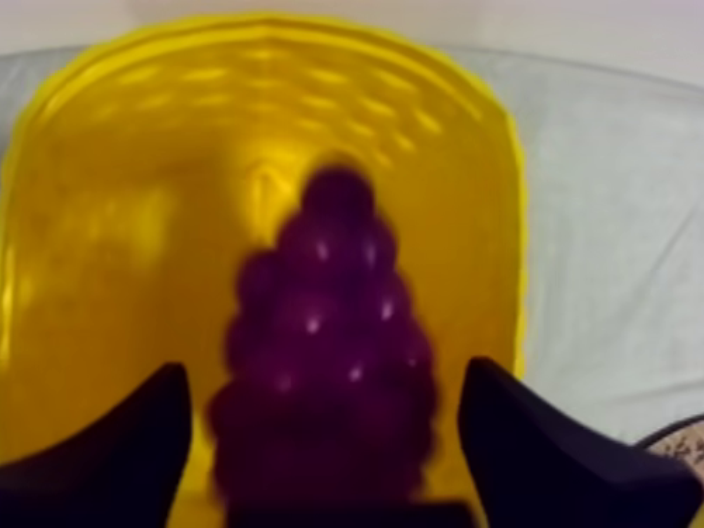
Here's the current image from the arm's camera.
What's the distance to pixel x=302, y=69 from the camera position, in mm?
Roughly 218mm.
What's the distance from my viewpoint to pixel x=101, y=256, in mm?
Roughly 246mm.
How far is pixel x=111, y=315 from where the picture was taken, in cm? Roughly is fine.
Roughly 25cm.
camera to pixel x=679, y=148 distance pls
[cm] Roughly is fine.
Roughly 33cm.
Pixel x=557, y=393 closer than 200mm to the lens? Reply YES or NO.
NO.
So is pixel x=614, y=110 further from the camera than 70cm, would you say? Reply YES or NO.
NO.
